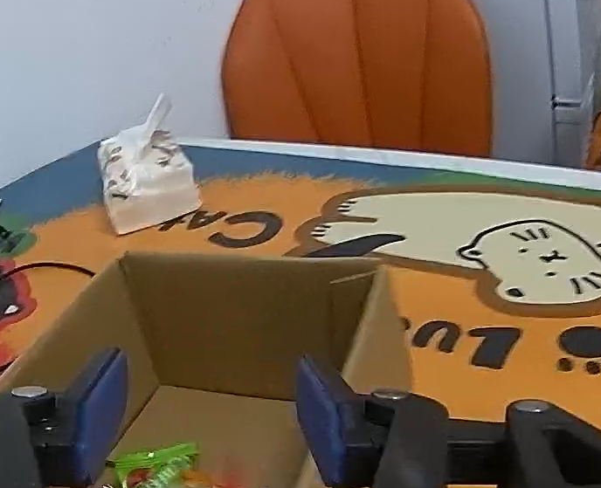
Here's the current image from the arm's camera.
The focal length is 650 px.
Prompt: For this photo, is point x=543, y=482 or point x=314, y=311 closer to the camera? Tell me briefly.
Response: In the depth comparison of point x=543, y=482 and point x=314, y=311, the closer one is point x=543, y=482.

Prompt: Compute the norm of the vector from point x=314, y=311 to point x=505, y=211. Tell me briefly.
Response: The straight-line distance between point x=314, y=311 and point x=505, y=211 is 26.3 centimeters.

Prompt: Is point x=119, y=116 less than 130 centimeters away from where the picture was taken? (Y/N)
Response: Y

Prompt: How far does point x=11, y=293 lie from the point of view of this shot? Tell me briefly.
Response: Point x=11, y=293 has a depth from the camera of 53.6 centimeters.

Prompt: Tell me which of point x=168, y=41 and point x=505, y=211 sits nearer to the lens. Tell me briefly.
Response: Point x=168, y=41 and point x=505, y=211 differ in depth, and the closer of them is point x=505, y=211.

